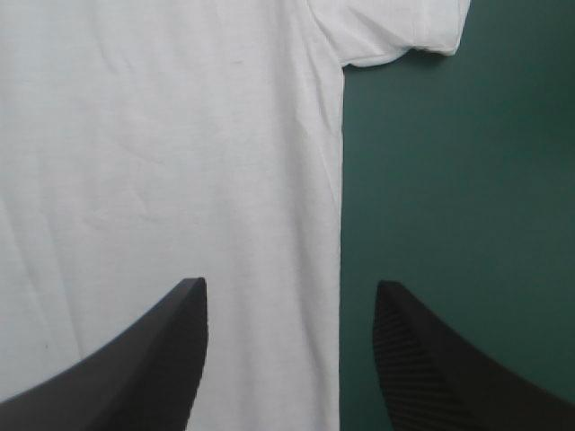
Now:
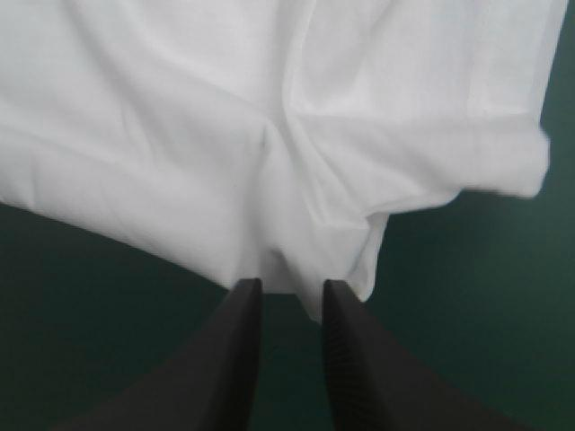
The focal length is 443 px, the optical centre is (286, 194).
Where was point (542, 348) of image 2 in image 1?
out of view
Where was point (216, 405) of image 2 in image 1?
on the gripper
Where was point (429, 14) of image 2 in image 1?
[279, 270]
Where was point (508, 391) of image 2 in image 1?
out of view
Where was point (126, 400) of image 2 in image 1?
on the gripper
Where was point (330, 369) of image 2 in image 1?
on the gripper
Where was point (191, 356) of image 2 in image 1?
on the gripper
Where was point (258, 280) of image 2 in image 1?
on the gripper
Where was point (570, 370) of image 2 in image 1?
out of view
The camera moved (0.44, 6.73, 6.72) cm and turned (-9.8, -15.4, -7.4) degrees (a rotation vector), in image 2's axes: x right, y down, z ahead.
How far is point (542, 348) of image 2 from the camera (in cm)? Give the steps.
In image 1: out of view, so can't triangulate
Estimated depth ≈ 18.2 cm
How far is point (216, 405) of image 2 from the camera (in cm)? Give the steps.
In image 1: it moves with the camera, so can't triangulate
Estimated depth ≈ 6.5 cm
